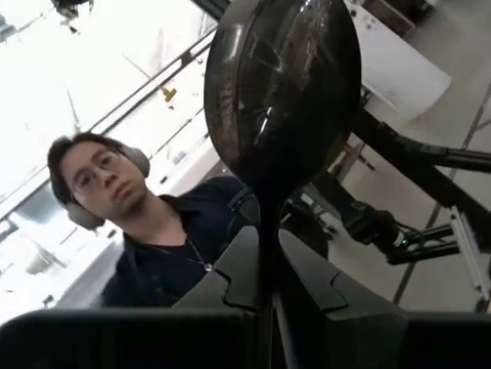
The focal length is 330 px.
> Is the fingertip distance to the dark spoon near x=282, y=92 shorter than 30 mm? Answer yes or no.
no
